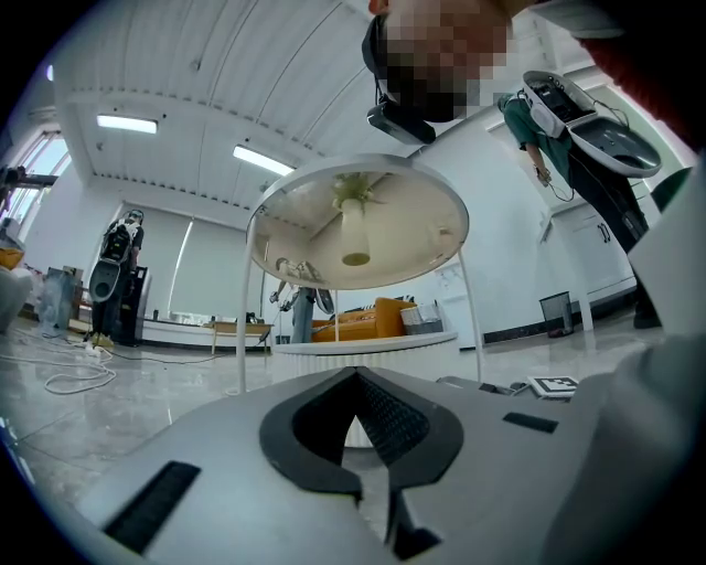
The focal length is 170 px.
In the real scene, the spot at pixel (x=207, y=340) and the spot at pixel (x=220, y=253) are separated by 170 cm, point to point.
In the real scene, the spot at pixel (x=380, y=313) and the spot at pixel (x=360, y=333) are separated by 31 cm, point to point.
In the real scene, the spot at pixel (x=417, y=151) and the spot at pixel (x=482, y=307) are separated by 242 cm, point to point.
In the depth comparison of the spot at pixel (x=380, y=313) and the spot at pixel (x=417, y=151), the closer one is the spot at pixel (x=380, y=313).
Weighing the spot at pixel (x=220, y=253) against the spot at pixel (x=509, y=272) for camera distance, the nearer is the spot at pixel (x=509, y=272).
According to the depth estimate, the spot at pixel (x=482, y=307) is 139 cm from the camera.
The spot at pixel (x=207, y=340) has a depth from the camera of 213 cm.
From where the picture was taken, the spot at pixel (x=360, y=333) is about 158 cm away.
